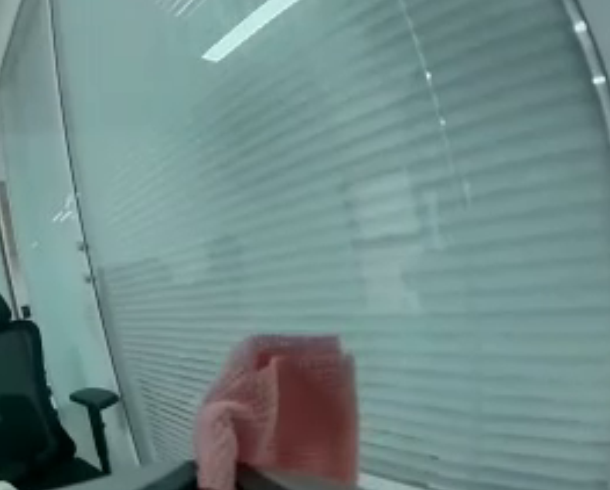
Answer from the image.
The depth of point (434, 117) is 35.6 centimetres.
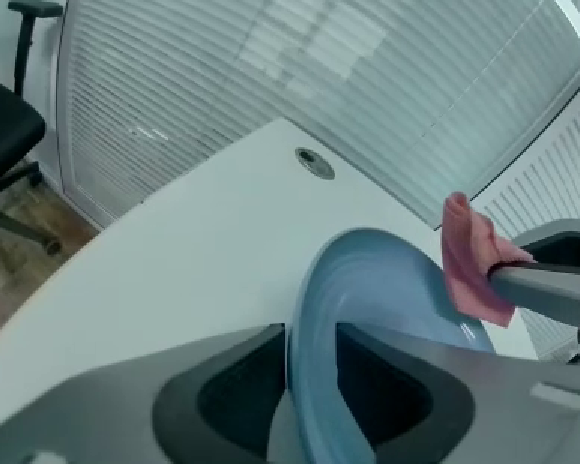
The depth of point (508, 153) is 31.0 centimetres.
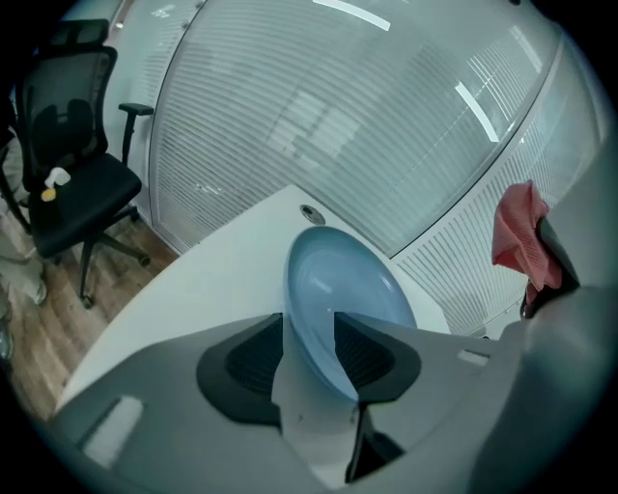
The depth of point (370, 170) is 33.8 centimetres.
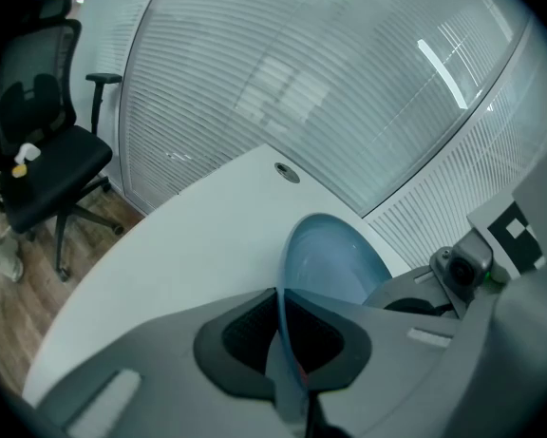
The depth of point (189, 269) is 9.4 centimetres.
